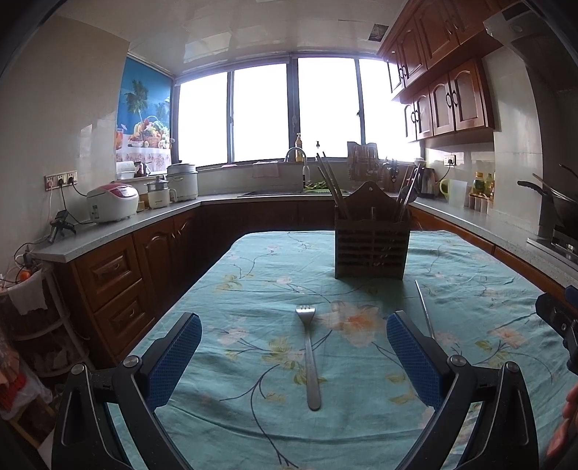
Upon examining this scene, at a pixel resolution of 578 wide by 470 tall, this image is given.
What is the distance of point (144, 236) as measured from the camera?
0.95 m

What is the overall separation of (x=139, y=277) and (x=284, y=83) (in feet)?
6.49

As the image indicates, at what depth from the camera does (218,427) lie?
0.438 feet

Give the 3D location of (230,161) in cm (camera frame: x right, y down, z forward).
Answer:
(-55.0, -69.8, 206.1)

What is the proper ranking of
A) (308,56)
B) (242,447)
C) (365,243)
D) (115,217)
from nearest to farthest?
(242,447) → (365,243) → (115,217) → (308,56)

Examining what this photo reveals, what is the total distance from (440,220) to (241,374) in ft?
3.77

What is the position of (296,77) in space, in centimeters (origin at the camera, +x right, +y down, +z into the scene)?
(6.5, -148.2, 181.5)

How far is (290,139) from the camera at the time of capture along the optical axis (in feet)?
6.61

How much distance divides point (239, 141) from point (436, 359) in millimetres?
2230

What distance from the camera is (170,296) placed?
44.83 inches

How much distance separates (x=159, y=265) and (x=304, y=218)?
90.2 cm

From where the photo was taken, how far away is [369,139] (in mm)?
1989

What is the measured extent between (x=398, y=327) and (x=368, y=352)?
15.5 centimetres

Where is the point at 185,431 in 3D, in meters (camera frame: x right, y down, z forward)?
(-0.088, 0.159, 0.124)

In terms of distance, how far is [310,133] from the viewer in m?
2.01

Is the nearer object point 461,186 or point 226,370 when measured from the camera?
point 226,370

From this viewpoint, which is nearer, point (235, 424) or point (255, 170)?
point (235, 424)

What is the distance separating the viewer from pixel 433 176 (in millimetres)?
1662

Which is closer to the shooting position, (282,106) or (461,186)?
(461,186)

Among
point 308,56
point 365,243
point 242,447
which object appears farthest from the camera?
point 308,56

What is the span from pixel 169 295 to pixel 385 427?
125.7cm

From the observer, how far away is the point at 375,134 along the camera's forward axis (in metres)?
1.96

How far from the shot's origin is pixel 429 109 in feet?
4.35
